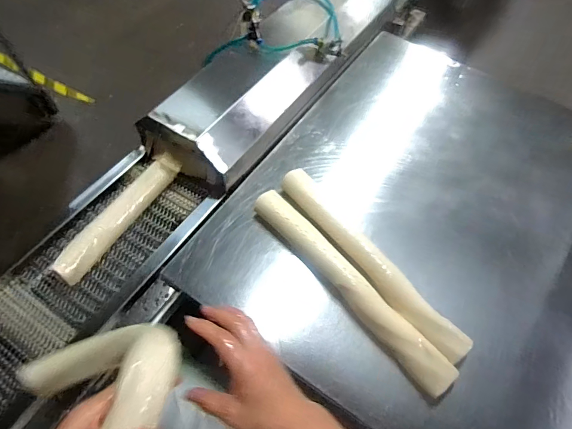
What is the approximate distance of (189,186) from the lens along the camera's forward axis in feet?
2.194

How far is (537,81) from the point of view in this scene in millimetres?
1753

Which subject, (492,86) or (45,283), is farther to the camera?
(492,86)

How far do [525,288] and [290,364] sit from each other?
0.391 meters

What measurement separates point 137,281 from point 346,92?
578mm

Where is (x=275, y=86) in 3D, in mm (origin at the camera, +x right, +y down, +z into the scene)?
(-19, -239, 686)

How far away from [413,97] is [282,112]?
33.6 cm

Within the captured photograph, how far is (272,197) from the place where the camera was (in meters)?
0.612

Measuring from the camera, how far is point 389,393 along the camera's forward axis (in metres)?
0.507

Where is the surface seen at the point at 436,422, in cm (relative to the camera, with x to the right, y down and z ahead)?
(19.9, 27.5, 48.6)

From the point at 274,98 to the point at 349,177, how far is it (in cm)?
20.2

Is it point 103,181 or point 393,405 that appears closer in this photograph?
point 393,405

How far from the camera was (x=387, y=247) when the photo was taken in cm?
63.4

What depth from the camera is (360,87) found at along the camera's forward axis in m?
0.834

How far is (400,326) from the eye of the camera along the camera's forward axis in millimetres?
511

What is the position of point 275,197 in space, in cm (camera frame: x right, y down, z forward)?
(-1.8, -2.8, 61.3)

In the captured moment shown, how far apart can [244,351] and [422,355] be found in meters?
0.254

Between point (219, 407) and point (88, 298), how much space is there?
29.3 centimetres

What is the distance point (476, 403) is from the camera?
498 millimetres

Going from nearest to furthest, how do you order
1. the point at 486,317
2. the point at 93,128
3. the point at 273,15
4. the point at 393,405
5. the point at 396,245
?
the point at 393,405 < the point at 486,317 < the point at 396,245 < the point at 273,15 < the point at 93,128

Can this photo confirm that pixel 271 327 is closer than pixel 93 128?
Yes

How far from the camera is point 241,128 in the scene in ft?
2.130

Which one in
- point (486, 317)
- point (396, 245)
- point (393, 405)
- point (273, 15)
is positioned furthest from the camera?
point (273, 15)
